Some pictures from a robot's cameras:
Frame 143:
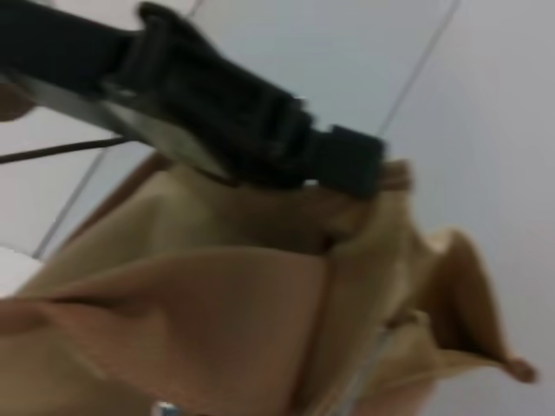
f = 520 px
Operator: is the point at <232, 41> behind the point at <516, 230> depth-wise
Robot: yes
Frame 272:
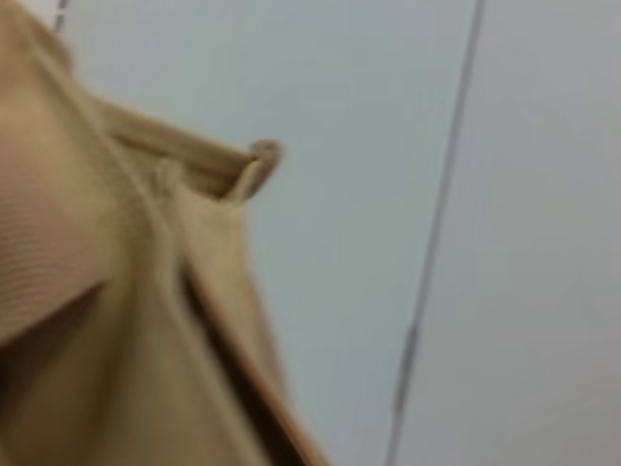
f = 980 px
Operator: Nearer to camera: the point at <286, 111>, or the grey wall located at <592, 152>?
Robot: the grey wall located at <592, 152>
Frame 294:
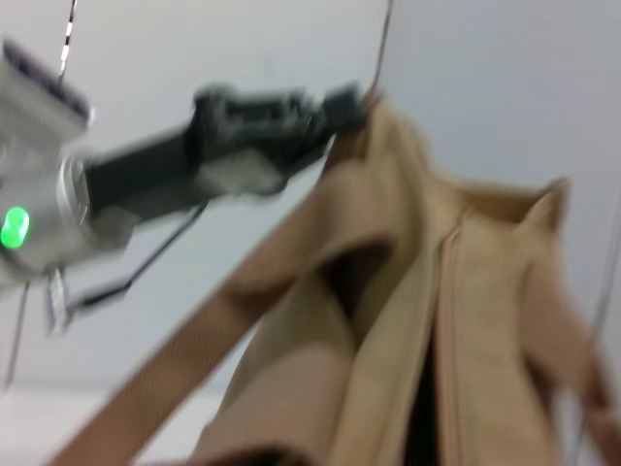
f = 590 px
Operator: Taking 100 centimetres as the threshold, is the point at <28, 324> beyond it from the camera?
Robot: no
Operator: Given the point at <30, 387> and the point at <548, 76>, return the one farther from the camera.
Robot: the point at <30, 387>
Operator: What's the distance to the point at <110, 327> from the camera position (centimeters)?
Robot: around 74.6 centimetres
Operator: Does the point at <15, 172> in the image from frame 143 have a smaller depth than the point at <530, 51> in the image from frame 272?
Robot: no
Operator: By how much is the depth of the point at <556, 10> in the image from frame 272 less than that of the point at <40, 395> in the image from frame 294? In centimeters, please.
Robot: 21.9 centimetres
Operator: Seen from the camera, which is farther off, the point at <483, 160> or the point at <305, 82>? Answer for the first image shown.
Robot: the point at <305, 82>
